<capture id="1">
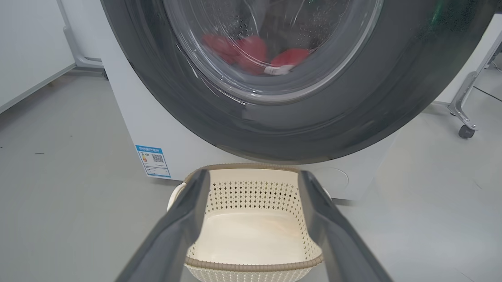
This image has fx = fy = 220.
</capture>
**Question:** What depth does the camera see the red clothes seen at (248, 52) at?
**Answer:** 44.4 centimetres

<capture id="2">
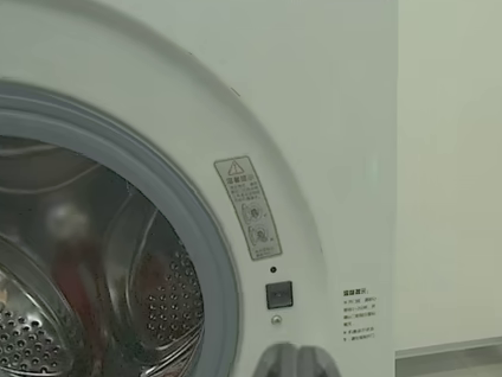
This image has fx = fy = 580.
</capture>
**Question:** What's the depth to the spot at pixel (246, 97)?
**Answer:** 40.2 centimetres

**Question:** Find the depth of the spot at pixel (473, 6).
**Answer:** 102.9 centimetres

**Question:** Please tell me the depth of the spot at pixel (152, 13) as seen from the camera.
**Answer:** 38.4 centimetres

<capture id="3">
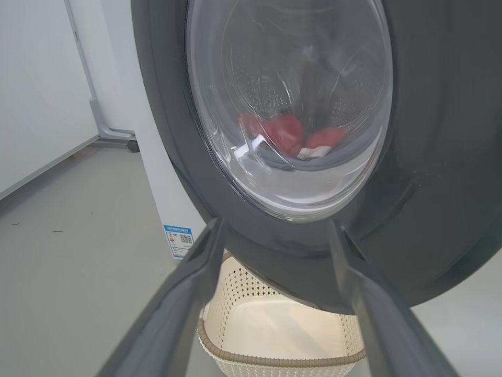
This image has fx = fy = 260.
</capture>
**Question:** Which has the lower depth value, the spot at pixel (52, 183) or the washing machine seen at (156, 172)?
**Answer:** The washing machine seen at (156, 172)

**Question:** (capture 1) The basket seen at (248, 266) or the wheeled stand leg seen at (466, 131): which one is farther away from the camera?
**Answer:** The wheeled stand leg

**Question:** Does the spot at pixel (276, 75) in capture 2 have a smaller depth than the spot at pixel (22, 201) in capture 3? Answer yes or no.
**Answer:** Yes

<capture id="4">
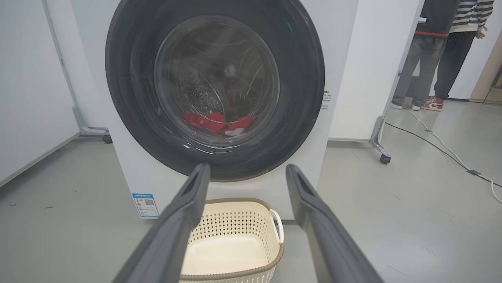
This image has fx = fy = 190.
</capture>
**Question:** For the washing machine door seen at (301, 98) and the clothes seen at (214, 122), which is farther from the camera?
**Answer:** The clothes

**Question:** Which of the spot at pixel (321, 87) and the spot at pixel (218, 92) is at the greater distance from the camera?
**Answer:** The spot at pixel (218, 92)

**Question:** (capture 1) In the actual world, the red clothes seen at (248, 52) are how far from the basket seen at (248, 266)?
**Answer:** 38.4 centimetres

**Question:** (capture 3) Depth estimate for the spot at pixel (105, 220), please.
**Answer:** 86.3 centimetres

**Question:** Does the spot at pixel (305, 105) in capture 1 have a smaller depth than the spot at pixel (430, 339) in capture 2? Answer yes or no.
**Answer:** Yes

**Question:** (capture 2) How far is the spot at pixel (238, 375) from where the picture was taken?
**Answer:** 45.2 centimetres

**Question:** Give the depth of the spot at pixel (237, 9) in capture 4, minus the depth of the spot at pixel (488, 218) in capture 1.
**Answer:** -20.5 centimetres

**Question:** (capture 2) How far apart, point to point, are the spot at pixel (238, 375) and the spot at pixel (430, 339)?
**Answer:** 84.0 centimetres

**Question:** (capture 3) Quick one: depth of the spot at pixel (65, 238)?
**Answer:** 80.3 centimetres

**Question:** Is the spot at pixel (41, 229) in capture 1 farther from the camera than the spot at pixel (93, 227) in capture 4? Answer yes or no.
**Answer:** No

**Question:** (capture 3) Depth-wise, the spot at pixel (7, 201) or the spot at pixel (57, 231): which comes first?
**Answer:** The spot at pixel (57, 231)

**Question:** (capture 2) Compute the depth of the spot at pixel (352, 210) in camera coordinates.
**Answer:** 42.7 centimetres

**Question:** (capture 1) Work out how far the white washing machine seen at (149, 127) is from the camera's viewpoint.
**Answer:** 50.5 centimetres

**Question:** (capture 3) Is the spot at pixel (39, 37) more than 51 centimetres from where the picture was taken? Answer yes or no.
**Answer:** Yes

